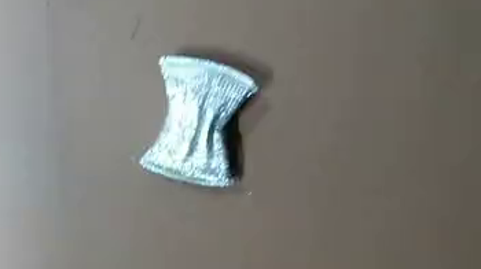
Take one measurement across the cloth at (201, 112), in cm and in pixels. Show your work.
True span ≈ 12.1 cm
Edges: (186, 181), (213, 59)
Span in pixels = √((213 − 186)² + (181 − 59)²) = 125 px
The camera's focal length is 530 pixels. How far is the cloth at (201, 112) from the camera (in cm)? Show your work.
Distance = focal length × true span ÷ span in pixels = 530 × 12.1 ÷ 125 = 51.3 cm
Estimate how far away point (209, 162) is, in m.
0.52
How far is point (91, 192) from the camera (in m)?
0.56
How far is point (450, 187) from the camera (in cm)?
54.6
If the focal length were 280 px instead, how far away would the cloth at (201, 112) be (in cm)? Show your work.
Distance = focal length × true span ÷ span in pixels = 280 × 12.1 ÷ 125 = 27.1 cm
